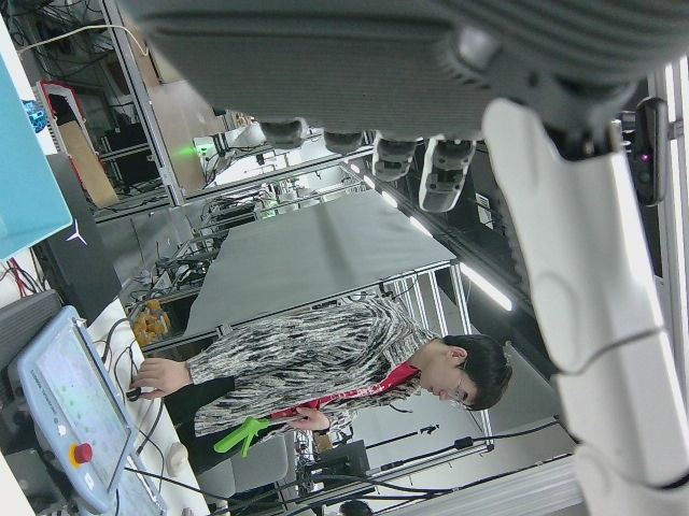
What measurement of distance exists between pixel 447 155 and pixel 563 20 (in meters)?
0.103

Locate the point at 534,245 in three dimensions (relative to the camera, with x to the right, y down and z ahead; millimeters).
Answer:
(40, -2, 107)

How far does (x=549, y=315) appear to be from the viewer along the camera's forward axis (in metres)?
0.116

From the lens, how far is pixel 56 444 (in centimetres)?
72.5

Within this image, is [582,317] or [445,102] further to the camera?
[582,317]

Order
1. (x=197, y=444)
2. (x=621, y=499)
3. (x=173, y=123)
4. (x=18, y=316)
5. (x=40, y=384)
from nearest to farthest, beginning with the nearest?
(x=621, y=499), (x=40, y=384), (x=18, y=316), (x=197, y=444), (x=173, y=123)

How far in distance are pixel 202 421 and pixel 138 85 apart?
4.713ft

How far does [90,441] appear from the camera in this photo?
810 mm

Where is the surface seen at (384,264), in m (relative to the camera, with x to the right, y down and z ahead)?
(0.207, 0.049, 2.658)

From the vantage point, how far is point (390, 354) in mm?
1489

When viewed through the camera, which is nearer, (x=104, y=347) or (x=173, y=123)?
(x=104, y=347)

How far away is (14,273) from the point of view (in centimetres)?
89.1

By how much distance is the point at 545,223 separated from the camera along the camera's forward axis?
101 millimetres

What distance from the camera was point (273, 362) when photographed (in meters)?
1.436

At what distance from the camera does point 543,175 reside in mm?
95

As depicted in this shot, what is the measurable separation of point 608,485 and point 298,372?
135.7 centimetres

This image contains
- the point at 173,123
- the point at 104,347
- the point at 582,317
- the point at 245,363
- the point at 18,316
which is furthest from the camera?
the point at 173,123

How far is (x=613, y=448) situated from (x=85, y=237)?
1.220m

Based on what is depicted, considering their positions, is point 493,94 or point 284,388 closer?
point 493,94

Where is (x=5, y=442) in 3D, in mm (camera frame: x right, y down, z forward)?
(-478, 262, 695)

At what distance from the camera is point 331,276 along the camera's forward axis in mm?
2711

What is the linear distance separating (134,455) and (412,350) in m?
0.800

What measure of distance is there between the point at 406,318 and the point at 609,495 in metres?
1.457
